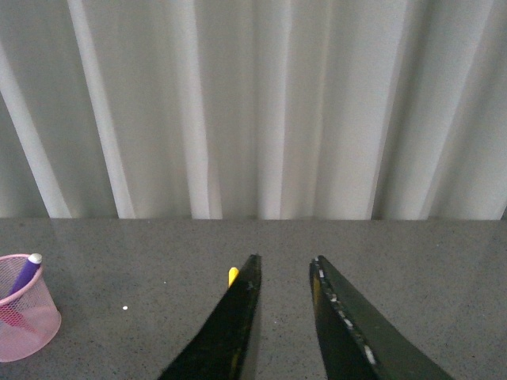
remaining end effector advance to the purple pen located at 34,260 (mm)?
198 mm
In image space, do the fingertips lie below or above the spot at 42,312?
above
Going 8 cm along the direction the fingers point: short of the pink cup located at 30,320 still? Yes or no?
yes
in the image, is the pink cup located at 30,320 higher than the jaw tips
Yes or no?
no
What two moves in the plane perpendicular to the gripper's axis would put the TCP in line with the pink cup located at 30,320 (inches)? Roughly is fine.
left 11 in, down 10 in
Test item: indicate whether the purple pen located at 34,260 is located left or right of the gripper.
left
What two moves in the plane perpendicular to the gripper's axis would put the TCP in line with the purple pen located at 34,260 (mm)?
left 263 mm, down 180 mm
